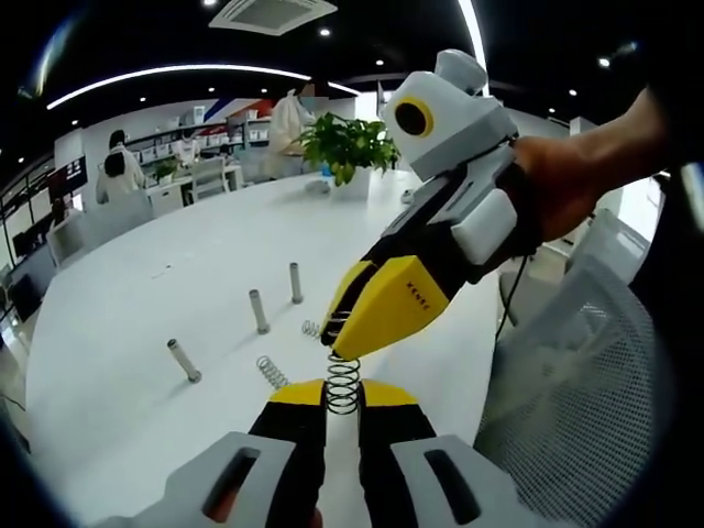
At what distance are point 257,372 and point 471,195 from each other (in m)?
0.240

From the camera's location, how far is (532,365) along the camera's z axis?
0.176 m

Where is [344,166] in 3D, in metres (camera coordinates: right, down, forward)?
(-0.005, -0.361, 0.723)

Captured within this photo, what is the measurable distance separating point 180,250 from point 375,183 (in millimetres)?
1005

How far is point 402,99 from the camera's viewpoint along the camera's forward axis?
0.349 ft

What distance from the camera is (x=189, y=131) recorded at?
3.556m

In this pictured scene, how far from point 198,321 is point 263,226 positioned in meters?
0.371

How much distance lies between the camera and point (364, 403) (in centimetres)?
8.3

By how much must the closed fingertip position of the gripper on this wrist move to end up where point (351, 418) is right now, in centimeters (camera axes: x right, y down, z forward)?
(0.1, 7.0, 6.3)

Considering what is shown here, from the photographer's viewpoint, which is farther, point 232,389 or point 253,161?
point 253,161

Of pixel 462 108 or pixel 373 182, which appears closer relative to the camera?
pixel 462 108

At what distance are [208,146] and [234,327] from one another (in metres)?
5.499

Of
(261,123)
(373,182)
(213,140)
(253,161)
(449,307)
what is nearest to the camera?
(449,307)

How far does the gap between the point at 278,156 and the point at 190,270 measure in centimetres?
130.9

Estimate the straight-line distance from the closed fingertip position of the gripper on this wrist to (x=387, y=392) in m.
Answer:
0.030

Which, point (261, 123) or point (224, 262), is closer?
point (224, 262)

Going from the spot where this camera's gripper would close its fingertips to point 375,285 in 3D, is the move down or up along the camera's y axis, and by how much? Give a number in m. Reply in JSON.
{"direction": "up", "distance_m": 0.054}

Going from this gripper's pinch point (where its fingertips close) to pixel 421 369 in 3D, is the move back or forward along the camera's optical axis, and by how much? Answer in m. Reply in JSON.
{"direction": "forward", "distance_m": 0.109}

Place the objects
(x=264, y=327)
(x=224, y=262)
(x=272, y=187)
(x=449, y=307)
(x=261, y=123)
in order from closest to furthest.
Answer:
(x=264, y=327)
(x=449, y=307)
(x=224, y=262)
(x=272, y=187)
(x=261, y=123)

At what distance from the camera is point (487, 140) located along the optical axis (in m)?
0.090

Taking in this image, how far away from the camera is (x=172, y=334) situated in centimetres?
24.5

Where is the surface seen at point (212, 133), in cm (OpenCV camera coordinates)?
(-303.4, -320.0, 394.6)

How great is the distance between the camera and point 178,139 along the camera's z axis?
11.272 ft

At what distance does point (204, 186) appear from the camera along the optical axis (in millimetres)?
2380

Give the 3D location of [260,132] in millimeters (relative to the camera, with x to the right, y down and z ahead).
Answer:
(-2033, -3349, 4498)

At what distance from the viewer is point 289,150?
4.496 ft
